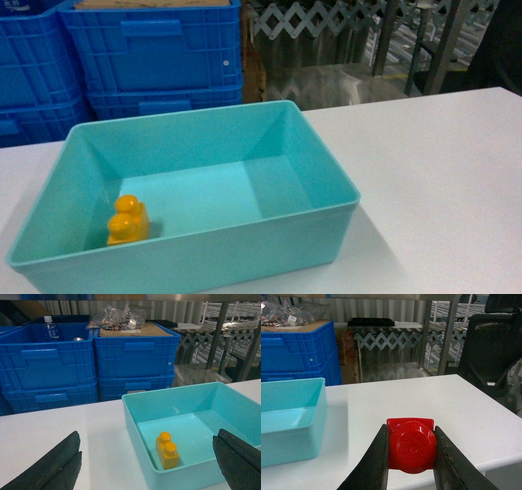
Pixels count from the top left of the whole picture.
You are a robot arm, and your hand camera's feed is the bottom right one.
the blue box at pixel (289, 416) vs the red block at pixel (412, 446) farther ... the blue box
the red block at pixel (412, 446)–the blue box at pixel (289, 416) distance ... 54 centimetres
